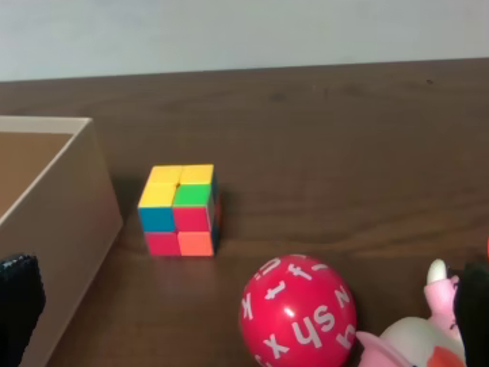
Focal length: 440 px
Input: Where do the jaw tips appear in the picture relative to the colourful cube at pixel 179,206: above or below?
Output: below
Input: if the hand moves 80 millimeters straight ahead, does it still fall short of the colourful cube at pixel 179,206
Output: yes
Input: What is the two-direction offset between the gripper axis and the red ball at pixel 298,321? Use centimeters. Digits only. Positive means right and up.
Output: (2.7, -10.2)
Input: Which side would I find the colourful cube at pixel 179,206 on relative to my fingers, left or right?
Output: left
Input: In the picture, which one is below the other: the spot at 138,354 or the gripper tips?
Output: the spot at 138,354
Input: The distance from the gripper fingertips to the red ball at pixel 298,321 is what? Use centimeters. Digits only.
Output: 13.5
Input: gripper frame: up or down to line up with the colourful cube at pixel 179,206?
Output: down
